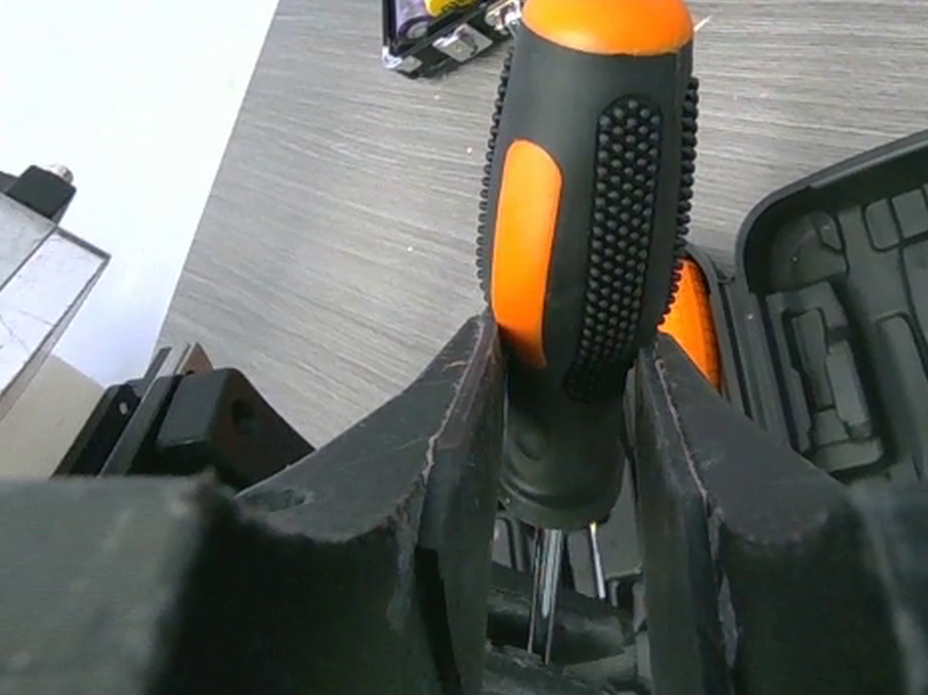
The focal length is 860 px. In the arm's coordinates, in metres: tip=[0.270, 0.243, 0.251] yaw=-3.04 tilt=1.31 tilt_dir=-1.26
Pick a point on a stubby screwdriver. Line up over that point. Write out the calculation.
Stubby screwdriver: at (592, 132)
Spot straight below the gripper: (570, 347)
Error right in the picture ≈ 0.030 m
Error up in the picture ≈ 0.018 m
Picture right, in the arm's axes = (cos(yaw), sin(yaw)) = (cos(-3.04), sin(-3.04)) = (-0.995, -0.101)
Picture up, in the arm's axes = (-sin(yaw), cos(yaw)) = (0.101, -0.995)
Move = error right × picture right + error up × picture up = 0.030 × (-0.995, -0.101) + 0.018 × (0.101, -0.995) = (-0.028, -0.021) m
New position = tip + move = (0.270, 0.243) + (-0.028, -0.021) = (0.242, 0.222) m
Distance to move = √((-0.028)² + (-0.021)²) = 0.035 m
Lined up before moving (within 0.02 m)? 0.035 ≥ 0.02, so no
